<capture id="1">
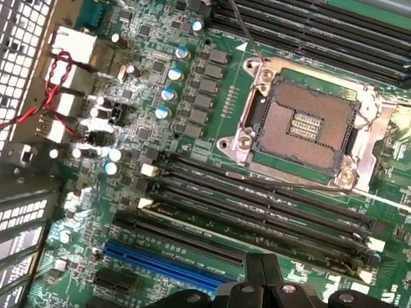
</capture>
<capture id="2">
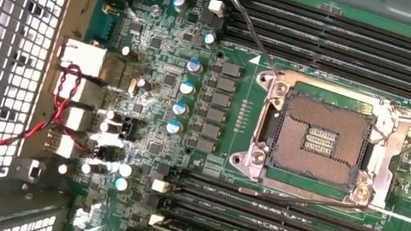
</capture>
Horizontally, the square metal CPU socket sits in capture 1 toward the right.
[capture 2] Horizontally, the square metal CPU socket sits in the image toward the right.
